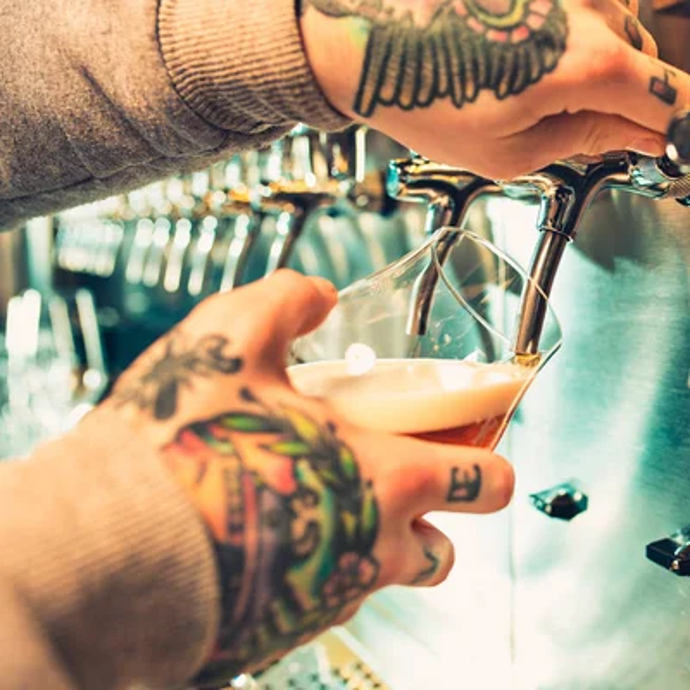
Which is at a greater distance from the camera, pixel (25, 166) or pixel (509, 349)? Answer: Pixel (25, 166)
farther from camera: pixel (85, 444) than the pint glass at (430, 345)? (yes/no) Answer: No
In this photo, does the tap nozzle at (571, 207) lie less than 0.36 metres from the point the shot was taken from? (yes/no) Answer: No
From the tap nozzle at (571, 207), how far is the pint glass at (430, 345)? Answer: 0.076 metres
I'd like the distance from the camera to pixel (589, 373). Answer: 0.612 metres
